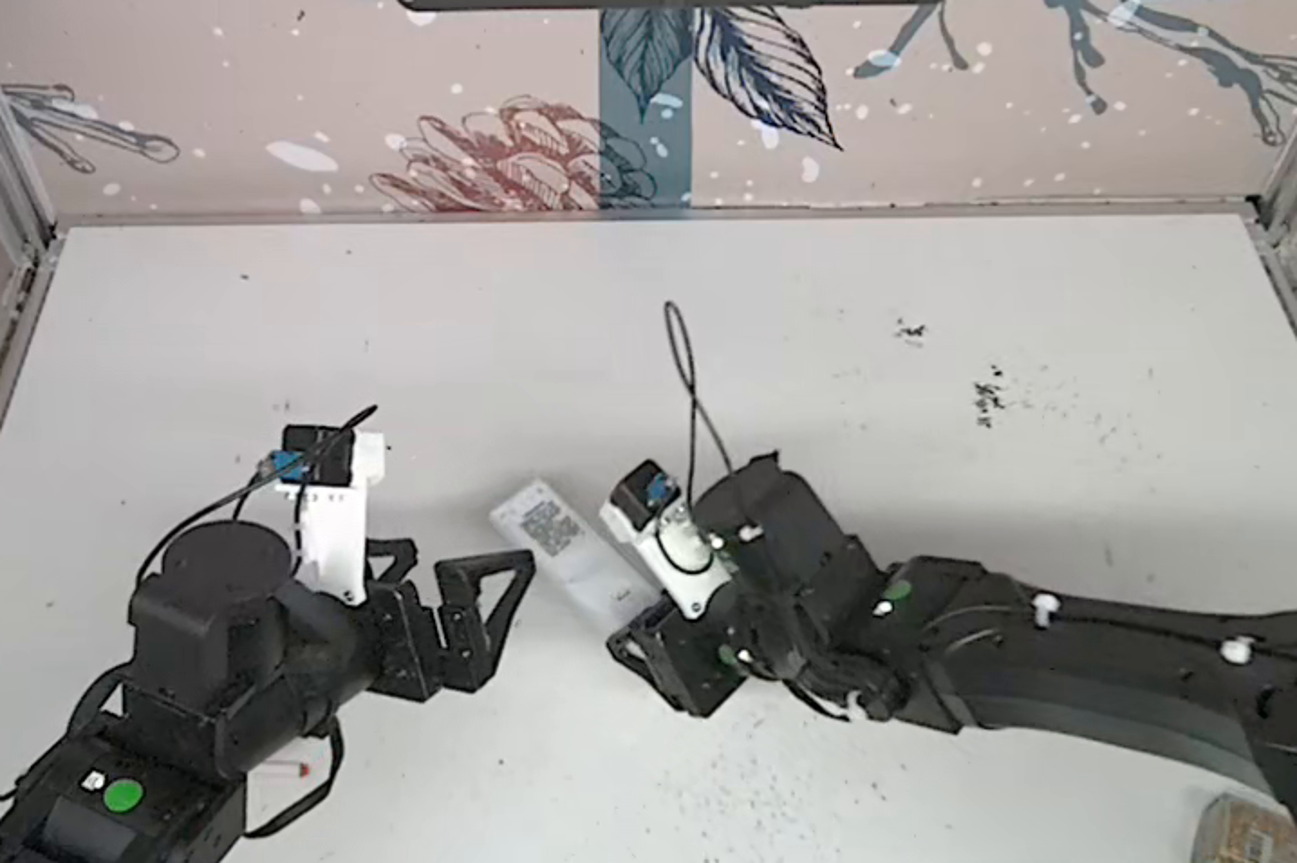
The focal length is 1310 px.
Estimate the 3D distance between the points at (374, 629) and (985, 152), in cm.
81.7
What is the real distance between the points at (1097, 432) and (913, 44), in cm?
37.3
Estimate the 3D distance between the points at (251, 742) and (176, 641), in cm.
8.2
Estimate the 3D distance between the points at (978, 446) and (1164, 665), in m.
0.54
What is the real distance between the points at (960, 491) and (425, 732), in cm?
46.0
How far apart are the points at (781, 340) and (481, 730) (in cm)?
43.0
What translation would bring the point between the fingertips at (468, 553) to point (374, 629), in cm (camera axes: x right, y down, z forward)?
-4.0, 2.4, -9.1
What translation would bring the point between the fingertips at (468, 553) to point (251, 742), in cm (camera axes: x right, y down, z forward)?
-8.8, 6.3, -15.4
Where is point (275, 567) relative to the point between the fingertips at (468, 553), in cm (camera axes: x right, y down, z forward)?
-7.1, -2.4, -17.9
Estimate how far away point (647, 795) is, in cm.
89.2
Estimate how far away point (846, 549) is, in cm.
71.2
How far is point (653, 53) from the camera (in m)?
1.17
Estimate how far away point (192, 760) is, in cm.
59.1
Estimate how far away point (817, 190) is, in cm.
127.5
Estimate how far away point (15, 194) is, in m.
1.25
